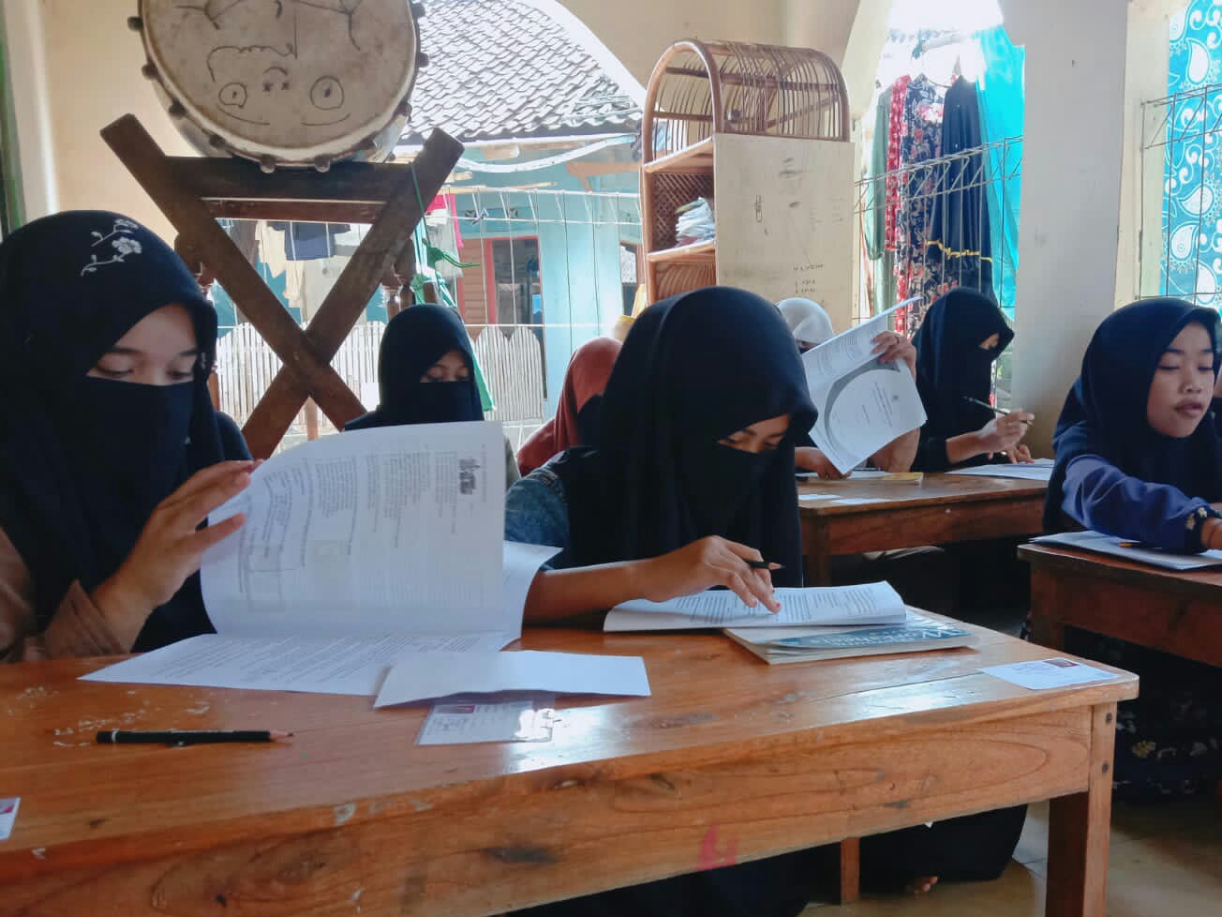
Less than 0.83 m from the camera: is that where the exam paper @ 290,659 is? No.
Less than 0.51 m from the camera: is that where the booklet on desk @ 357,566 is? No.
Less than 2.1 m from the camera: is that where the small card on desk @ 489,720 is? Yes.
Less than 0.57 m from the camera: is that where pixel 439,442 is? No.
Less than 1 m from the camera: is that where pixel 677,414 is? No.
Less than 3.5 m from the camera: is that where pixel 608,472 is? Yes.
